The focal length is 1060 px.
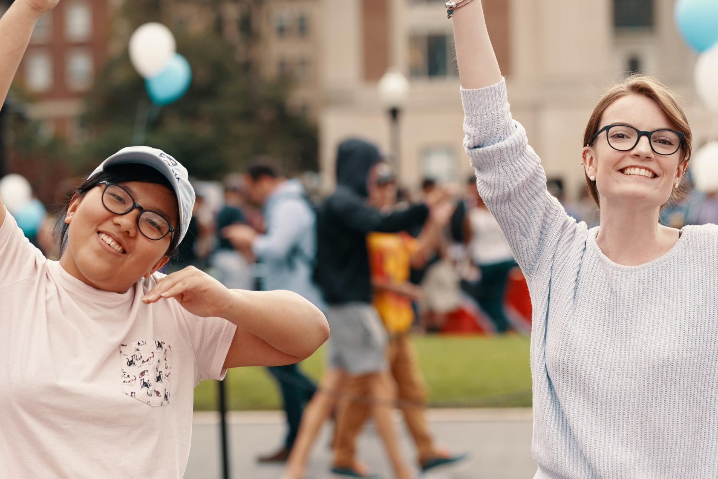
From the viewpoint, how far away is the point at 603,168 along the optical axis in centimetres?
232

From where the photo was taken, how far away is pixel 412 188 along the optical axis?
1524 inches

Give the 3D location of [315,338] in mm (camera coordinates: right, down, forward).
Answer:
(-97, 225, 2430)

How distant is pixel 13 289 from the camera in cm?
226

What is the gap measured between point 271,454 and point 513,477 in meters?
1.76

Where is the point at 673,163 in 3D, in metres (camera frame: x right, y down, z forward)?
(0.70, -0.17, 2.32)

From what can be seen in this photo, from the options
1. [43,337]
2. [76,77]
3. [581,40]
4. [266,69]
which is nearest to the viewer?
[43,337]

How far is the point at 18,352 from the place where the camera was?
87.0 inches

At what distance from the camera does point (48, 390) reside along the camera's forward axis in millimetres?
2189

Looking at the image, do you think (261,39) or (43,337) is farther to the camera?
(261,39)

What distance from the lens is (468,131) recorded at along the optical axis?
7.92 feet

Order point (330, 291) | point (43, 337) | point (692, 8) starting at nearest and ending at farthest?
point (43, 337) < point (330, 291) < point (692, 8)

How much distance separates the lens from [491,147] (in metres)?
2.39

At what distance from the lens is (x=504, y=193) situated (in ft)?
7.98

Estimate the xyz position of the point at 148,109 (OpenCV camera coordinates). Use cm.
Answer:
(-786, -488, 4017)

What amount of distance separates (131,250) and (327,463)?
18.2 ft

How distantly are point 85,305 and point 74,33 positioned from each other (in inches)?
2757

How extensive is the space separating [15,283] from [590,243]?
1259mm

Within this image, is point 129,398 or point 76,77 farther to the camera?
point 76,77

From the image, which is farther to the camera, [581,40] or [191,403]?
[581,40]

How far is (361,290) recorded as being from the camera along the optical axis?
6638 mm

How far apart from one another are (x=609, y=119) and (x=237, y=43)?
42660mm

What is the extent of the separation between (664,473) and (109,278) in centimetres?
125
